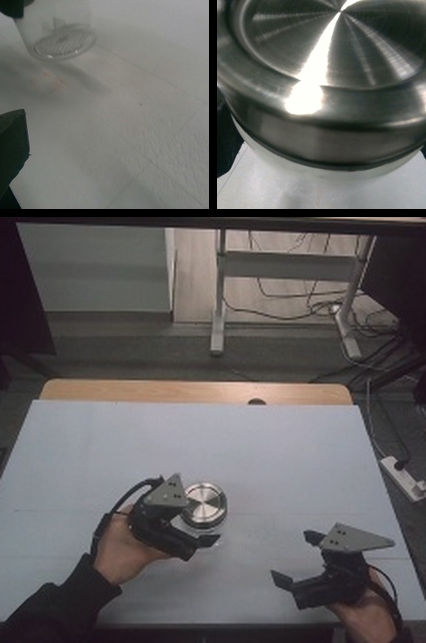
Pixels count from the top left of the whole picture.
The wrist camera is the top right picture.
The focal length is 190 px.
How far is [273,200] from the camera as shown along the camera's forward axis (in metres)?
0.171

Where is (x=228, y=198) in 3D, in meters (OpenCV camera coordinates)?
(-0.085, 0.086, 0.168)

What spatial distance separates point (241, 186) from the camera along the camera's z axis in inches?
6.88

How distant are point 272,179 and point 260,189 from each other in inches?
0.51

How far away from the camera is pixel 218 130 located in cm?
7.3

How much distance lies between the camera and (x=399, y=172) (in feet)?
0.644

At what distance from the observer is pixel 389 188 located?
0.186 m

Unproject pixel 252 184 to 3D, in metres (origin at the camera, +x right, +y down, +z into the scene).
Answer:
(-0.066, 0.076, 0.177)

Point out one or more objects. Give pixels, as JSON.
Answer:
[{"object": "lid", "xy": [346, 52]}]

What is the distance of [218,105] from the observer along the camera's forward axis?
76mm

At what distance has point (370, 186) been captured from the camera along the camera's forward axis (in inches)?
7.31

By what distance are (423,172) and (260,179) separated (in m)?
0.165

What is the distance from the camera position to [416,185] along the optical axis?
0.625 feet
